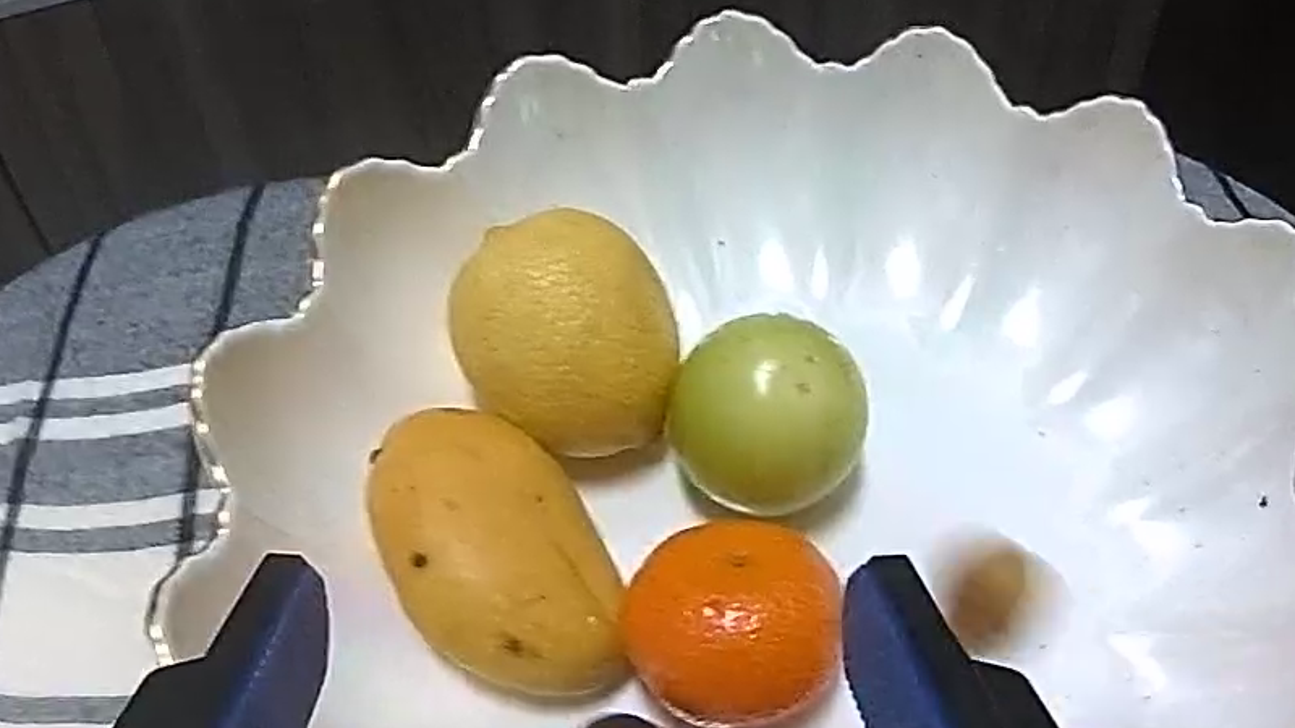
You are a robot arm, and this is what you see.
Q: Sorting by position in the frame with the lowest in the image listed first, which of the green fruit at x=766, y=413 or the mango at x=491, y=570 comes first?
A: the mango
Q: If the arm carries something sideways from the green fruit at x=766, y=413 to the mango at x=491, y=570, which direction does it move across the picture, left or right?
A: left
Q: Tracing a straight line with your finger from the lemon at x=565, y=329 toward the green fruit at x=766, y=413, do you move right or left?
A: right
